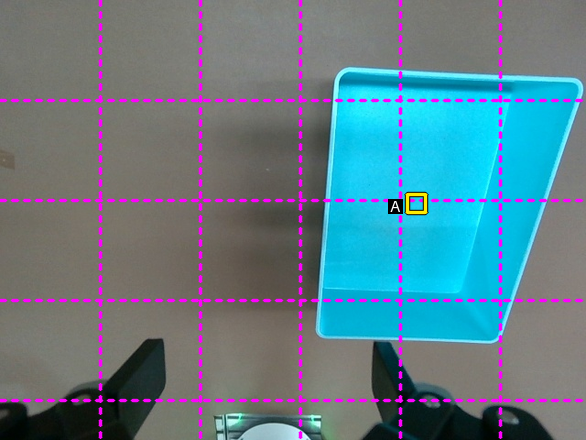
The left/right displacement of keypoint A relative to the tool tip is 7.2 in right.
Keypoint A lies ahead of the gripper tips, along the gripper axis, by 13.0 in.
